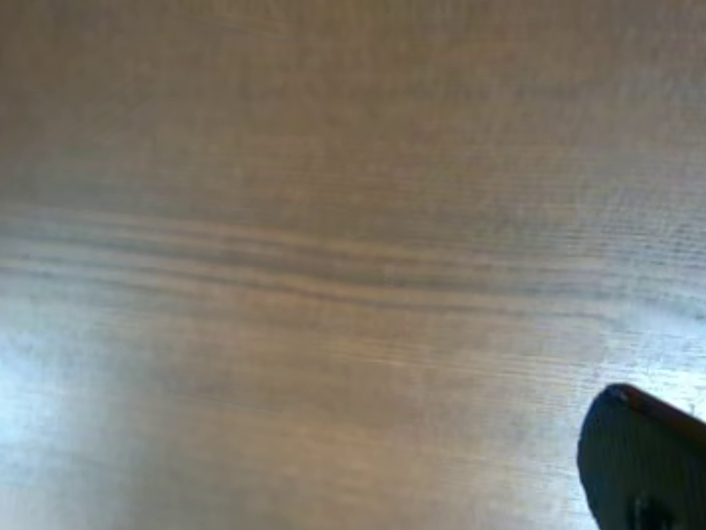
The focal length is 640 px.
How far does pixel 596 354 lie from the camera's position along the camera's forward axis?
26.7 centimetres

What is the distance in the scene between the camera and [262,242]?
27.3cm

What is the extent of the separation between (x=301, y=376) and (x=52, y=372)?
0.443ft

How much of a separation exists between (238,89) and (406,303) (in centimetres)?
11.1

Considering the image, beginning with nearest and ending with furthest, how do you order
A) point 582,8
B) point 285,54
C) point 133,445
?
point 582,8 < point 285,54 < point 133,445

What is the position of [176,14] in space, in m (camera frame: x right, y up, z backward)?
(-0.070, 0.099, -0.244)

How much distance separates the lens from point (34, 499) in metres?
0.357

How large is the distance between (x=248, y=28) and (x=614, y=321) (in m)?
0.181

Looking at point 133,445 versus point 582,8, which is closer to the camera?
point 582,8

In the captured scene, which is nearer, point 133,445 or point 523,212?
point 523,212

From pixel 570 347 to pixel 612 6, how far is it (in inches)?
5.00

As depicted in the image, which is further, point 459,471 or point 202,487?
point 202,487

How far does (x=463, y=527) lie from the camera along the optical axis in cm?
30.8

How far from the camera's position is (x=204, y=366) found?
0.302 metres

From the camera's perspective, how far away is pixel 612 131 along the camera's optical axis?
235mm

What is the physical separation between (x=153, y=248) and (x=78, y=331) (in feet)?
0.218

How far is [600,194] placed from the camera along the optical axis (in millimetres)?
244

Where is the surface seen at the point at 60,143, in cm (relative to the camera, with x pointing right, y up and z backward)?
(-13.1, 5.4, -27.2)

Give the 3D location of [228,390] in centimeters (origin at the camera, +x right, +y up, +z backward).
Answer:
(-6.0, -6.0, -30.5)

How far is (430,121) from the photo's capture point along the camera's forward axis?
244mm

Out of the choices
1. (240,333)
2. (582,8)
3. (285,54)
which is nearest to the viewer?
(582,8)

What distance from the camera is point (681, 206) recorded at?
241mm

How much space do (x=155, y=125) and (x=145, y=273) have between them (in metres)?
0.070
